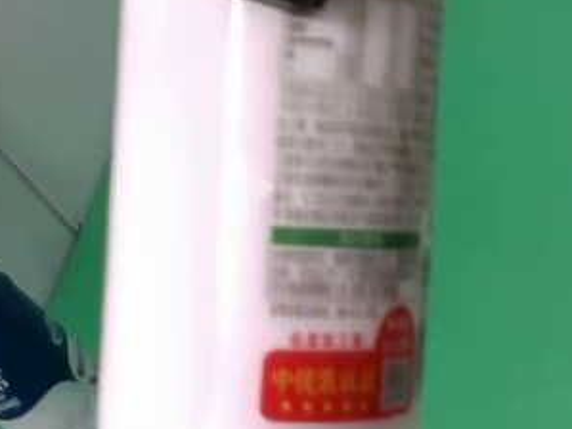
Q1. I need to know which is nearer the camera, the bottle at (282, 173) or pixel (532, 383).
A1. the bottle at (282, 173)

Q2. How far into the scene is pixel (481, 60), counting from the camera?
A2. ~0.448 m

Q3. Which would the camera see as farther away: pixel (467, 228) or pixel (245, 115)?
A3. pixel (467, 228)

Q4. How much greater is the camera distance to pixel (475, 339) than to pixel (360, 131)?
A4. ~0.264 m

